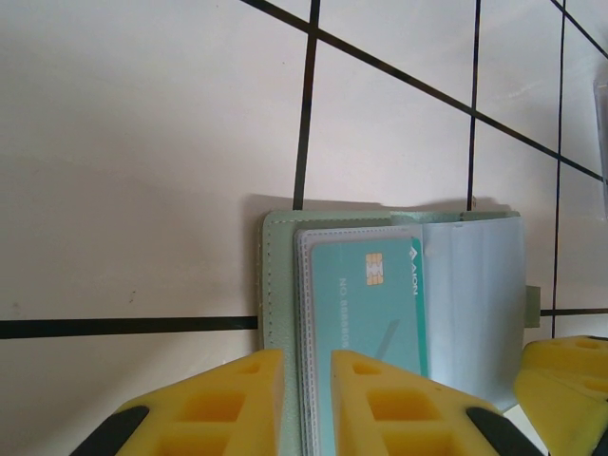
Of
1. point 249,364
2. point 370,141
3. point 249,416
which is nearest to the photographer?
point 249,416

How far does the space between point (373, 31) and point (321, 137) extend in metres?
0.053

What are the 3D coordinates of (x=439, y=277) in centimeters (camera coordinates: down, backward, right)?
(1.9, -15.2, 5.6)

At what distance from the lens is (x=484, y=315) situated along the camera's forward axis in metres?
0.169

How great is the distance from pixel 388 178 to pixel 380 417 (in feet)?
0.326

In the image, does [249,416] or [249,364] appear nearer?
[249,416]

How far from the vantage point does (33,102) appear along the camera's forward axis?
0.277 ft

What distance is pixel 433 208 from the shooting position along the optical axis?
16.7 centimetres

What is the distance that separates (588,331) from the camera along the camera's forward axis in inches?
10.50

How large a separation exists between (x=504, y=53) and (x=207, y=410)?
0.746 feet

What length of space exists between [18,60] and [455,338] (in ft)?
0.555

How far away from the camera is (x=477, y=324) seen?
0.166 m

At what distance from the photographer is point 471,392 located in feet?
0.532

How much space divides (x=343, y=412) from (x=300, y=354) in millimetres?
52

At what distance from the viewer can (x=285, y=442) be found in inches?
4.56

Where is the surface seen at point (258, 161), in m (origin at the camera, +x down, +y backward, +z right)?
(-0.022, -0.117, -0.013)

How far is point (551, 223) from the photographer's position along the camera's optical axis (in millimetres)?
235

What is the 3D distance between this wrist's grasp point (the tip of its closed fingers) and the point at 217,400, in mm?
29

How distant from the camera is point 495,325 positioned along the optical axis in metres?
0.174

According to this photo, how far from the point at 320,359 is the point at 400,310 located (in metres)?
0.037

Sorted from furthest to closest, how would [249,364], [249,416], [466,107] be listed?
1. [466,107]
2. [249,364]
3. [249,416]

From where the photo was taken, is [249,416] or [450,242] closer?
[249,416]

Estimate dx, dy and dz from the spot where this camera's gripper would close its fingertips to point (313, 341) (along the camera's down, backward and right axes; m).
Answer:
(0.001, -0.024, 0.002)

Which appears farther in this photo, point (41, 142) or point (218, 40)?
point (218, 40)

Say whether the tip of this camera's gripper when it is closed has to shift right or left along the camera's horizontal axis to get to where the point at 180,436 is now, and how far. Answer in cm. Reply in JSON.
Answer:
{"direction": "left", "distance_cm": 2.0}

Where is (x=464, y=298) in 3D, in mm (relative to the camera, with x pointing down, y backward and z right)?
(29, -161, 70)

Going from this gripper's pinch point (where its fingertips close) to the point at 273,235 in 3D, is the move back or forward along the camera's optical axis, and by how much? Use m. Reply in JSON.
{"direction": "forward", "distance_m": 0.025}
